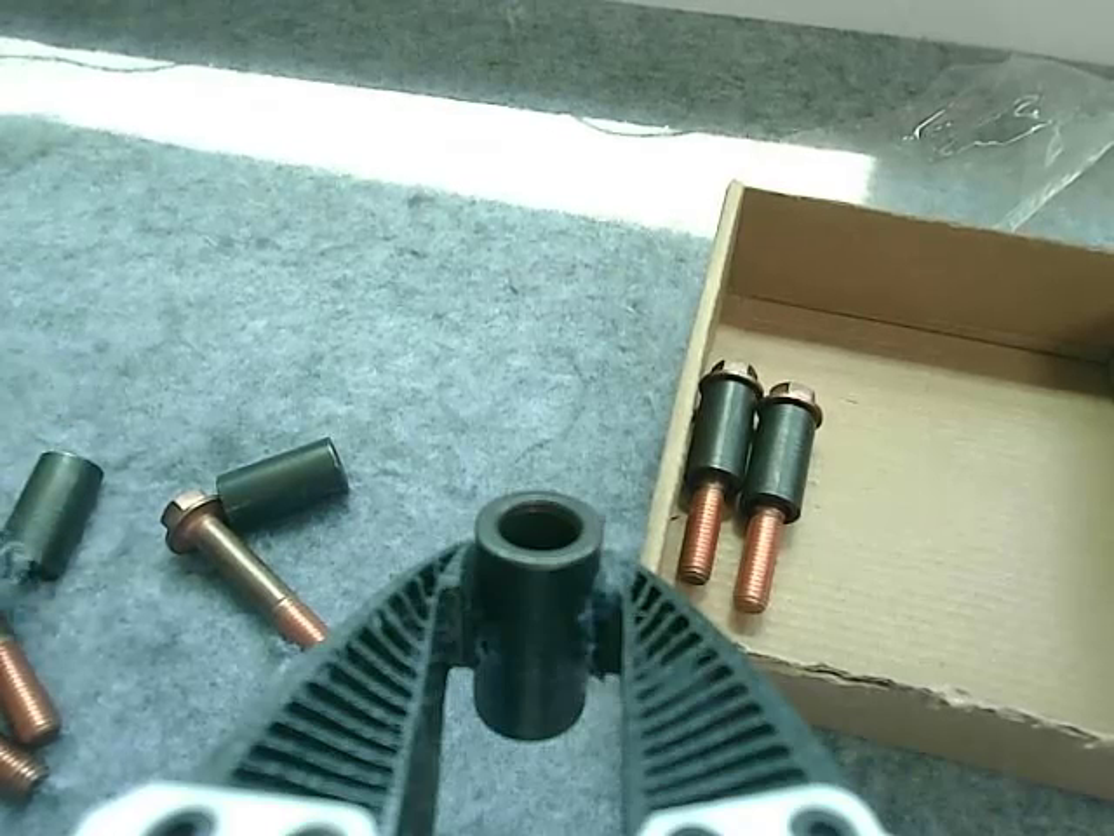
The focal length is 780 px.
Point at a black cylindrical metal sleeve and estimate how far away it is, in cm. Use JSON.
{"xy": [516, 645], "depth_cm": 11.5}
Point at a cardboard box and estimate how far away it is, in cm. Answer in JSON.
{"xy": [937, 622], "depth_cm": 22.5}
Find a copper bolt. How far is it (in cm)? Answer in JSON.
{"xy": [192, 518], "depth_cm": 22.3}
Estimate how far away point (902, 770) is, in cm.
20.3
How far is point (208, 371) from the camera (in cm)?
27.0
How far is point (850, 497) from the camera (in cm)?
24.8
